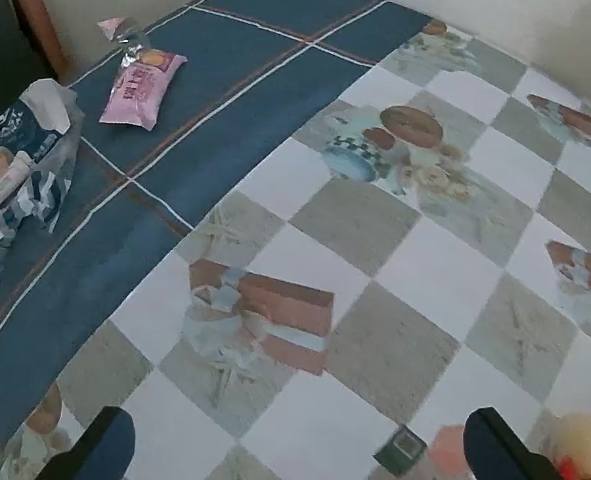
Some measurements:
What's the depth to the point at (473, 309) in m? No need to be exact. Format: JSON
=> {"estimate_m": 0.23}
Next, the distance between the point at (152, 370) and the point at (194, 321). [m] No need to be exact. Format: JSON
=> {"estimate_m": 0.04}
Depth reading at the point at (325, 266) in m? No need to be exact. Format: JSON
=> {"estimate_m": 0.25}
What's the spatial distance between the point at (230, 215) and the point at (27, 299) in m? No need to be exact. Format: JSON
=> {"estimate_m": 0.17}
